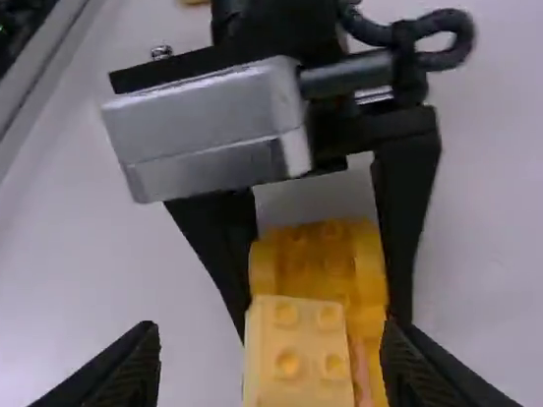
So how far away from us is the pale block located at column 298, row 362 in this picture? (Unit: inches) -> Maybe 4.9 in.
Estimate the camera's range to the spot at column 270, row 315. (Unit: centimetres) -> I'd estimate 13.3 cm.
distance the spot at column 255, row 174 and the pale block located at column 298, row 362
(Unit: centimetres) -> Straight line: 7.4 cm.
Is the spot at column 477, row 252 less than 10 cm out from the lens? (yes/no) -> No
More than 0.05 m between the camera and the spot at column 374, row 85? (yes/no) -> Yes
